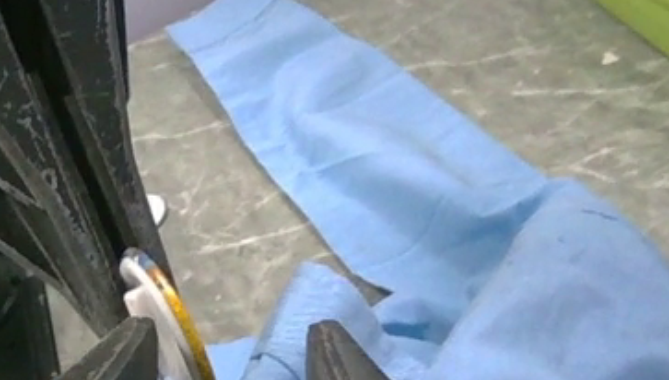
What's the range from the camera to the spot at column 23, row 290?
22.2 inches
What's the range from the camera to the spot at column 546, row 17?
24.7 inches
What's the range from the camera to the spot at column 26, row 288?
22.2 inches
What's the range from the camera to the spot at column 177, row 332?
6.1 inches
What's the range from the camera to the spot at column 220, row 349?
19.0 inches
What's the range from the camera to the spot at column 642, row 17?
21.9 inches
